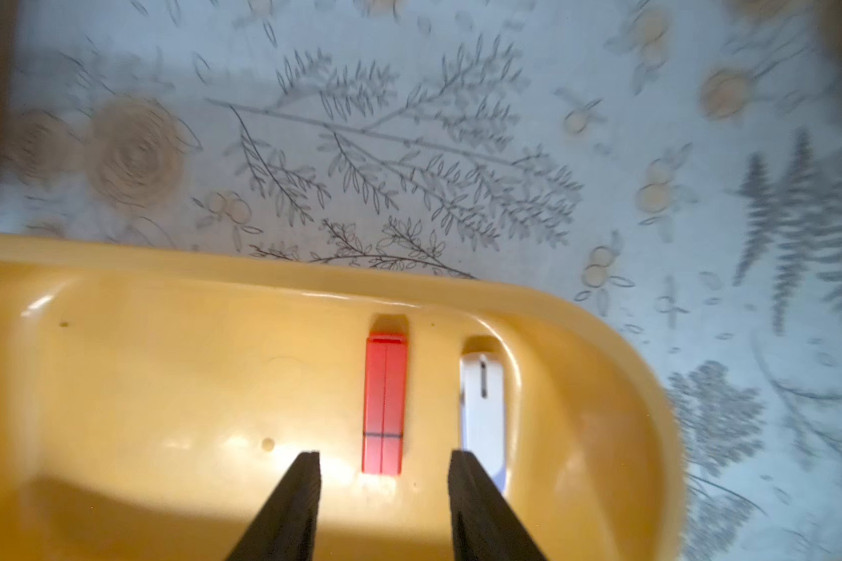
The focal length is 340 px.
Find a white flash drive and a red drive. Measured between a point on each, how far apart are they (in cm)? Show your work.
White flash drive: at (480, 371), depth ≈ 13.5 cm
Red drive: at (386, 348), depth ≈ 13.6 cm
Difference in the image plane ≈ 3.9 cm
Depth difference = 13.6 - 13.5 = 0.1 cm
Distance = √(difference in the image plane² + depth difference²) = √(3.9² + 0.1²) = 3.9 cm
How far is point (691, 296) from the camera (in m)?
0.142
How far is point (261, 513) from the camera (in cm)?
7.1
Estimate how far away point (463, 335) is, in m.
0.141
